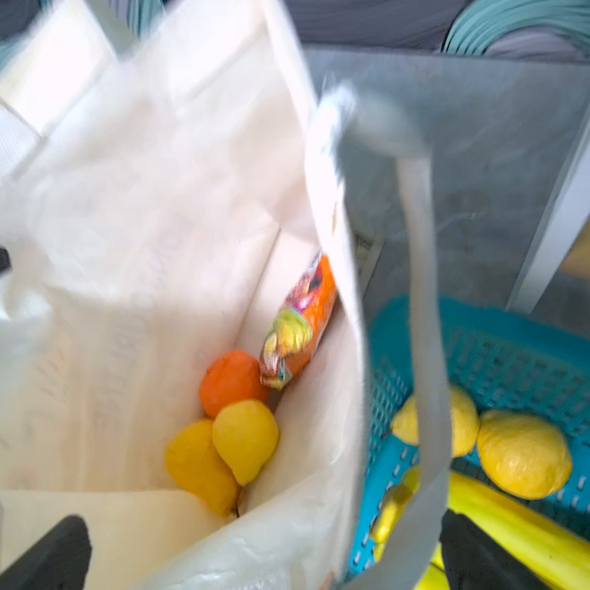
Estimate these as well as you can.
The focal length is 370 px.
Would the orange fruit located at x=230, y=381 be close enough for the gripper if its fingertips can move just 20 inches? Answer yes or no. yes
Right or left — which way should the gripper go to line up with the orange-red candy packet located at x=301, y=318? right
